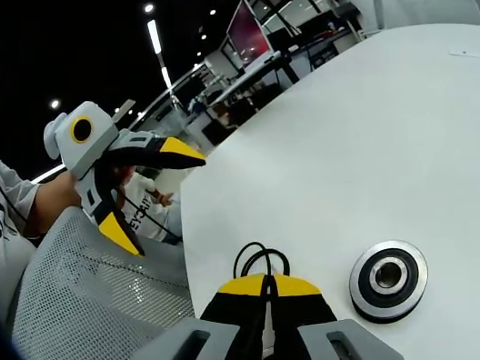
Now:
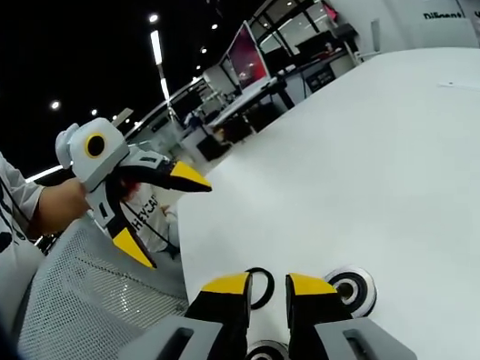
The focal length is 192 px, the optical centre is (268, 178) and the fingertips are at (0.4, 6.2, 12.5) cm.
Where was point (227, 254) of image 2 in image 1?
[229, 233]
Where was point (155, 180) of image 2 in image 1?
[145, 160]
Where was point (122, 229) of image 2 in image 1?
[108, 215]
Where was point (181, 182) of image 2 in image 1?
[172, 158]
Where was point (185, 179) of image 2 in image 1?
[176, 154]
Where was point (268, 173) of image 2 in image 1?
[274, 144]
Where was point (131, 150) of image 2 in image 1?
[121, 133]
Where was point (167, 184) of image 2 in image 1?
[159, 163]
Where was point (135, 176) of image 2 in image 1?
[125, 160]
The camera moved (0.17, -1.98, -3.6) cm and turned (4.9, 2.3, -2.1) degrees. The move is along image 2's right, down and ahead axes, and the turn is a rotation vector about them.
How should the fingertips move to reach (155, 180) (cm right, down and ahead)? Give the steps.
Match in image 1: (145, 160)
Lens distortion: too large to triangulate
Depth: about 19.4 cm
Right of the camera: about -13.1 cm
Down from the camera: about 0.3 cm
From the fingertips = (right, down, depth) - fingertips = (-13.1, 0.3, 19.4) - (0.4, 6.2, 12.5) = (-13.5, -5.9, 6.9) cm
Between the fingers? no
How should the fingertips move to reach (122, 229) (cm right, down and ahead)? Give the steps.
Match in image 1: (108, 215)
Lens distortion: too large to triangulate
Depth: about 13.8 cm
Right of the camera: about -13.8 cm
Down from the camera: about 4.9 cm
From the fingertips = (right, down, depth) - fingertips = (-13.8, 4.9, 13.8) - (0.4, 6.2, 12.5) = (-14.2, -1.3, 1.3) cm
Between the fingers? no
